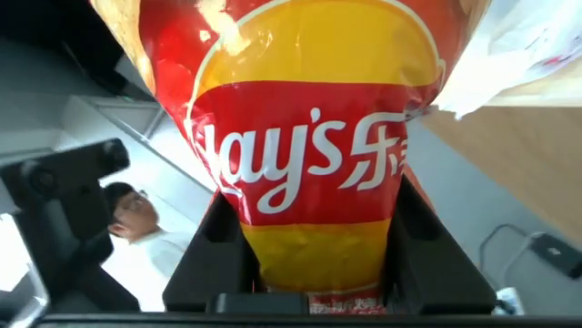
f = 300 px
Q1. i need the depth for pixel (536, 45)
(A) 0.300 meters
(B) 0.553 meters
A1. (A) 0.300 meters

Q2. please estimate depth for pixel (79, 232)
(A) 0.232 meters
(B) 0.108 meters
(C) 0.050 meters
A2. (A) 0.232 meters

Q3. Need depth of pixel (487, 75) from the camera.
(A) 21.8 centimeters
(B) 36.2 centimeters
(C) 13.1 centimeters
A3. (B) 36.2 centimeters

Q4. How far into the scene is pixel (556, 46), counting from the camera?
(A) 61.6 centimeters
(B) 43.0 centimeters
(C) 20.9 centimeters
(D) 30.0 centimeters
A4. (D) 30.0 centimeters

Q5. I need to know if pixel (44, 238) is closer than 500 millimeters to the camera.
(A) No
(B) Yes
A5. (B) Yes

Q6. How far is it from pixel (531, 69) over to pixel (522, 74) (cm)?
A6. 0.9 centimeters.

